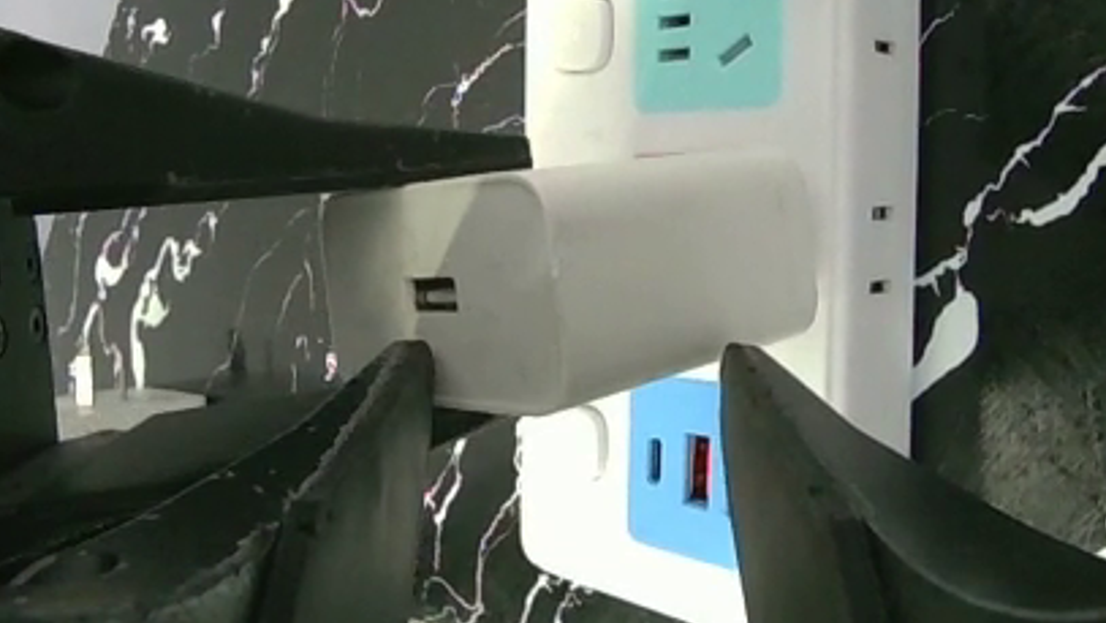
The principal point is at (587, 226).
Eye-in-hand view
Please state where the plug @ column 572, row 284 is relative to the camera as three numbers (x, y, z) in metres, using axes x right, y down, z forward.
-0.002, 0.007, 0.135
